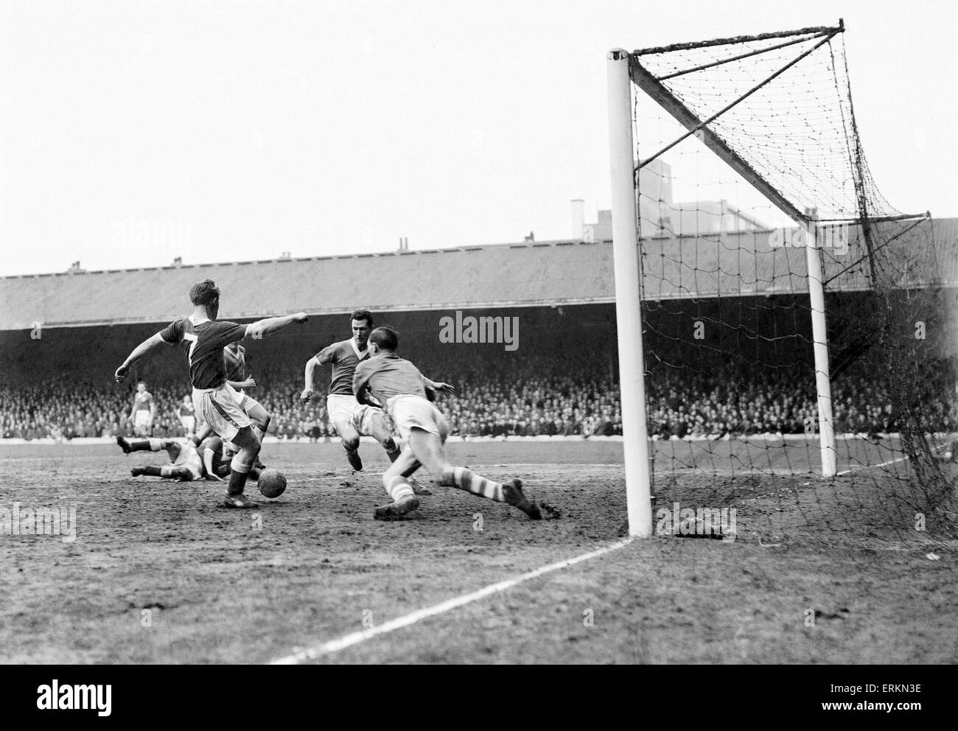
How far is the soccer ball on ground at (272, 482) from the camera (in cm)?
827.3
